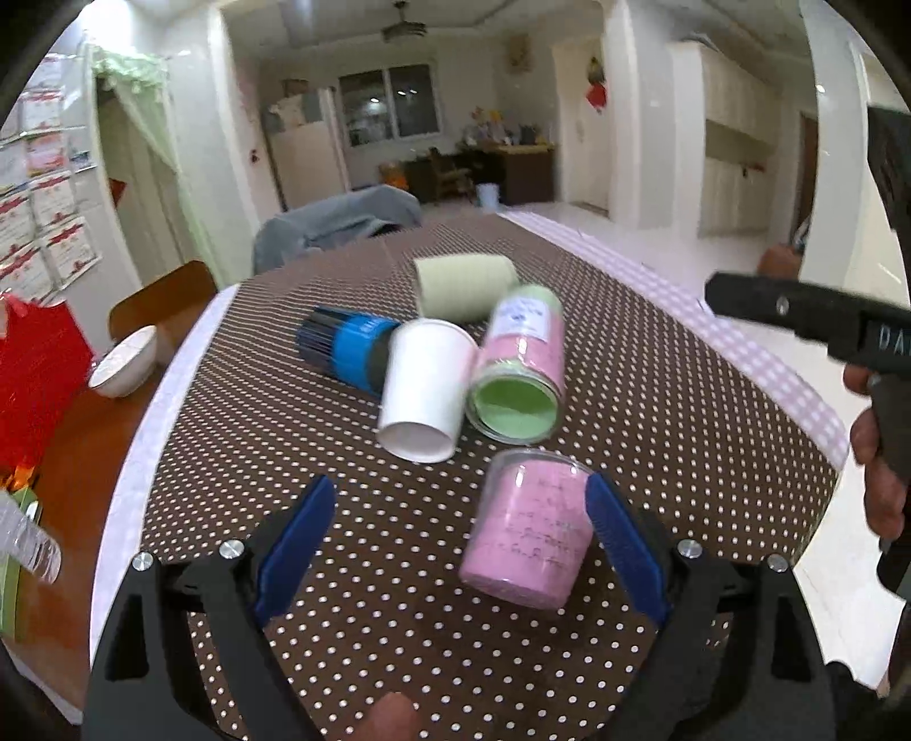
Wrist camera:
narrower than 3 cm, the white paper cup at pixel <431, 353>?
no

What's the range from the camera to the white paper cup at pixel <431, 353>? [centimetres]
about 24.6 cm

